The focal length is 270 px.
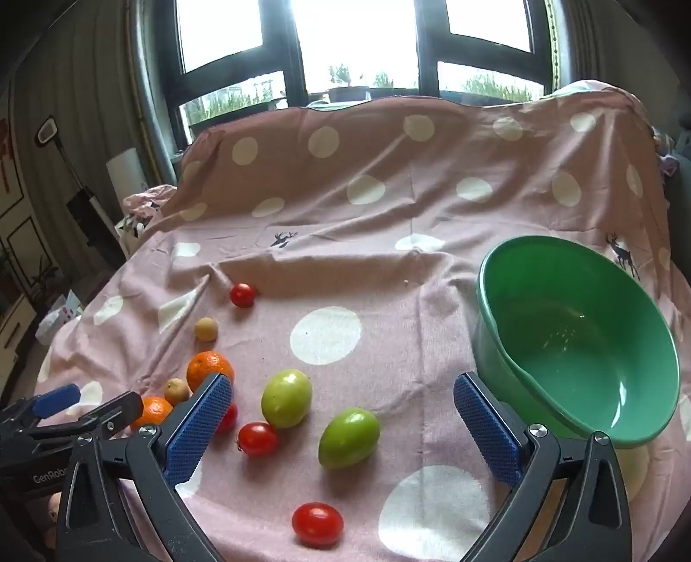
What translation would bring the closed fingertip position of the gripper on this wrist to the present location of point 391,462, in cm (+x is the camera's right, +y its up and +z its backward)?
(3.0, -7.3, -2.0)

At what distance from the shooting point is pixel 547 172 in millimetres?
363

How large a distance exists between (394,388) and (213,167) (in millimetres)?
624

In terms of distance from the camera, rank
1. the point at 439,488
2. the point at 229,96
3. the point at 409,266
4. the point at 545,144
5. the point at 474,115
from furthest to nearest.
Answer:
the point at 229,96
the point at 474,115
the point at 545,144
the point at 409,266
the point at 439,488

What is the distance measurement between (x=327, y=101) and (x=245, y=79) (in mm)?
409

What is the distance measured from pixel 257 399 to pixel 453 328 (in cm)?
17.1

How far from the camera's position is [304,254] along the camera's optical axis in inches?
11.87

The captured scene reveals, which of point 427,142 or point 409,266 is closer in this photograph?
point 409,266

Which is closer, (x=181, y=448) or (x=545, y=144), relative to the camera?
(x=181, y=448)

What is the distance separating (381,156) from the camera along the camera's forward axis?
0.457 metres

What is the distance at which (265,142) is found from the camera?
507mm

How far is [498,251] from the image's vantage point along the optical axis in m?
0.185

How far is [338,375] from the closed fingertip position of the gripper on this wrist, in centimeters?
9.0

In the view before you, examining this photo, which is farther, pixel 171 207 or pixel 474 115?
pixel 171 207

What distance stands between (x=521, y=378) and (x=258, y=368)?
208 mm

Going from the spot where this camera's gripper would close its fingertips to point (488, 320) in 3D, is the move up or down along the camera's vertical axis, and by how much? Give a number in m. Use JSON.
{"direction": "up", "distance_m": 0.023}

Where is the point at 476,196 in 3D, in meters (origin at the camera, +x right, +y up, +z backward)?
(0.230, 0.175, -0.403)

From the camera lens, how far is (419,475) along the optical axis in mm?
134

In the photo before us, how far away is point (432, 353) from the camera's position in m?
0.192

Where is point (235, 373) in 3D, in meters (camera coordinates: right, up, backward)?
(-0.102, -0.071, -0.226)

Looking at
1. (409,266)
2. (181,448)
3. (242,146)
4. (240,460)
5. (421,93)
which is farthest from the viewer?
(421,93)

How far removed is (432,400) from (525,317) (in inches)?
5.49

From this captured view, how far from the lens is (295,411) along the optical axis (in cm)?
16.9

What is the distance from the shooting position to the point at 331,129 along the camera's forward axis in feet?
1.574

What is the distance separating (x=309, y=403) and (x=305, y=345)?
7.2 cm

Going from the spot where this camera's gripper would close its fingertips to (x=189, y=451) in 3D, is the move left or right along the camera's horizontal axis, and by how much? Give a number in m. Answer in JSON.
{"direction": "left", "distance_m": 0.053}

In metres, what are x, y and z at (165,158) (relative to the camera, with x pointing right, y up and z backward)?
(-0.800, 0.614, -0.871)
